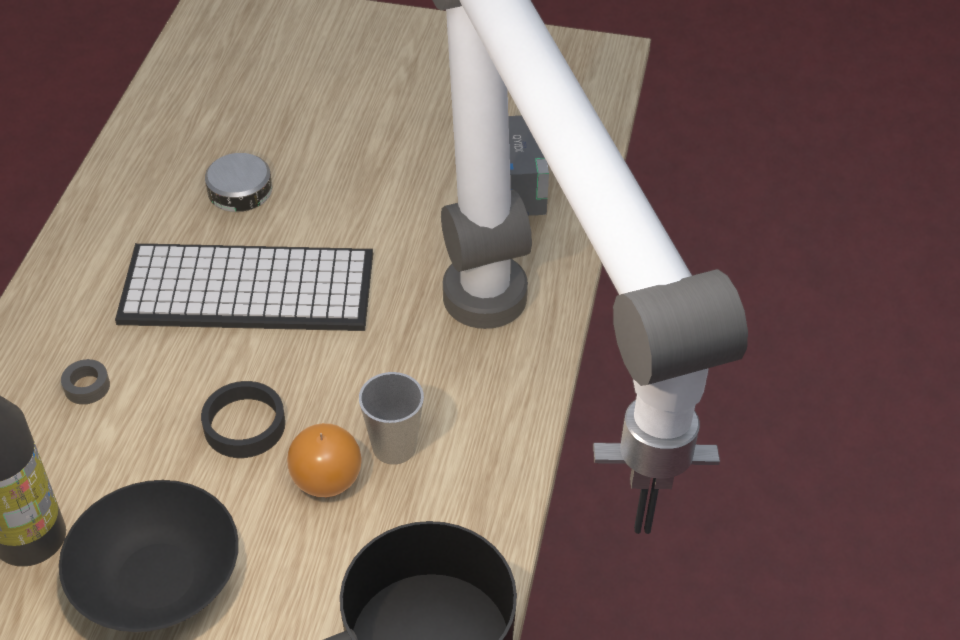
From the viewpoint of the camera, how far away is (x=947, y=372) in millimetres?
2905

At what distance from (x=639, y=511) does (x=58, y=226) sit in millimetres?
901

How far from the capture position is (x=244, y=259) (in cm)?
175.8

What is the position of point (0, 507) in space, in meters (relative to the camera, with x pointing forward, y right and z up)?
(1.398, -0.476, -0.186)

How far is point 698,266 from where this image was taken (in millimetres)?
3103

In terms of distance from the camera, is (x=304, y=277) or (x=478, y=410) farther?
(x=304, y=277)

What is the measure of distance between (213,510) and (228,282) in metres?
0.35

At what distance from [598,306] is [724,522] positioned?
1.927 feet

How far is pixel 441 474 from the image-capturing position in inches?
61.50

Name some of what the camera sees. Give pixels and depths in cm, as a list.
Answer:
- cup (392,405): 157.3 cm

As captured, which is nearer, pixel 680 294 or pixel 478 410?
pixel 680 294

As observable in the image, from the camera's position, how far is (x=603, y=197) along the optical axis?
3.995 ft

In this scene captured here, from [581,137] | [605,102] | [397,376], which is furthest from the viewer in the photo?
[605,102]

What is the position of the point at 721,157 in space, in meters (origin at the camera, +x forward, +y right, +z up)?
(3.344, 0.573, 0.385)

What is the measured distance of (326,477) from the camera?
149.2 cm

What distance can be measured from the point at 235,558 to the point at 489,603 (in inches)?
10.37

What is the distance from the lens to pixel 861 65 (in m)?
3.58

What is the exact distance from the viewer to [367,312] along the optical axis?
1.72 m
